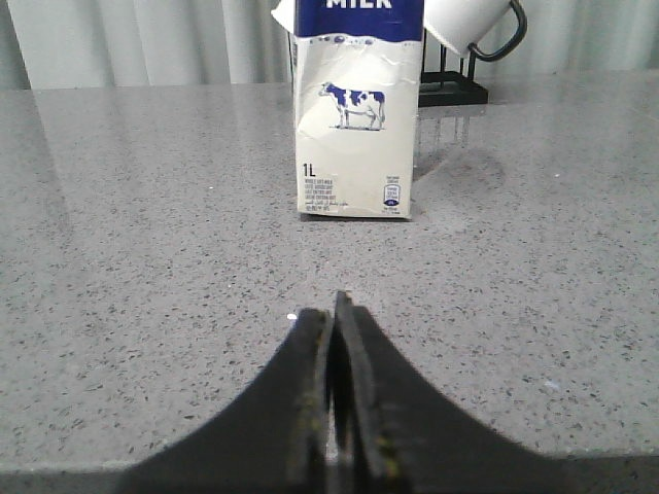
the spot at (118, 289) depth from viewpoint:
26.8 cm
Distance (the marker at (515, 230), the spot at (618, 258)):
no marker in view
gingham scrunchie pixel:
gingham scrunchie not visible
milk carton in view:
yes
